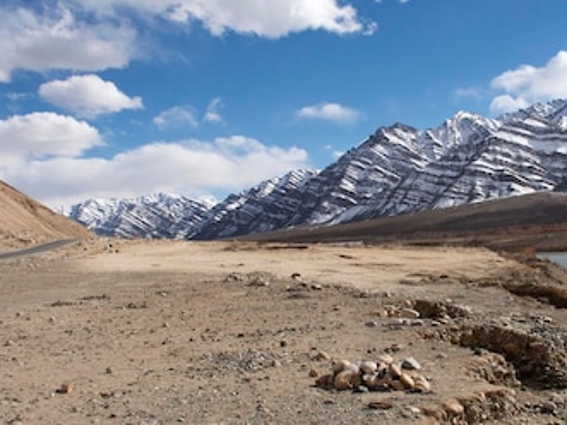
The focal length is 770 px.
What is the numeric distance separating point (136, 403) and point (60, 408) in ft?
3.25

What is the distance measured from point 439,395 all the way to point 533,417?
2002mm

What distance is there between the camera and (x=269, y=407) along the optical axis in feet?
36.2

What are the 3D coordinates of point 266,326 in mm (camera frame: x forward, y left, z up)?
(18765, 388, -2752)

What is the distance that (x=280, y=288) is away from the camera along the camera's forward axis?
27650 millimetres

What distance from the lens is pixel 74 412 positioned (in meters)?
10.7

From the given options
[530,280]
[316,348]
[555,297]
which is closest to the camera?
[316,348]

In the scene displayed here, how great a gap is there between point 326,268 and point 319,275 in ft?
17.2

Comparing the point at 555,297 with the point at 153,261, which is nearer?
the point at 555,297

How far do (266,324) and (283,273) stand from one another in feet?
65.1

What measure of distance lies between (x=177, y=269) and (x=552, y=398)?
85.8 feet

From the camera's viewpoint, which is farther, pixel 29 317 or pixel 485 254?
pixel 485 254

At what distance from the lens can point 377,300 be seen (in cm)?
2360

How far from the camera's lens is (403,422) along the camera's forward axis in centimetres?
1041

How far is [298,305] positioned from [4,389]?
11.6 m

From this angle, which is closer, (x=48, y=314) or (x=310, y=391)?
(x=310, y=391)

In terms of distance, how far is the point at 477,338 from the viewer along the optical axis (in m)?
17.7

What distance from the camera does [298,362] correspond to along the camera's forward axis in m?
14.1

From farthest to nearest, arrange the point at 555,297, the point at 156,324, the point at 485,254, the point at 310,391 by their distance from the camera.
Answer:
1. the point at 485,254
2. the point at 555,297
3. the point at 156,324
4. the point at 310,391

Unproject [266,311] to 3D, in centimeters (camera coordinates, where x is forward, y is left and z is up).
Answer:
(2171, 45, -275)

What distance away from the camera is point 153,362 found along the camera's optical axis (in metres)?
14.4

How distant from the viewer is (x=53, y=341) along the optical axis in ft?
54.6

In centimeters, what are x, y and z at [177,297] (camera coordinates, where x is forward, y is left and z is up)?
(2543, 337, -274)
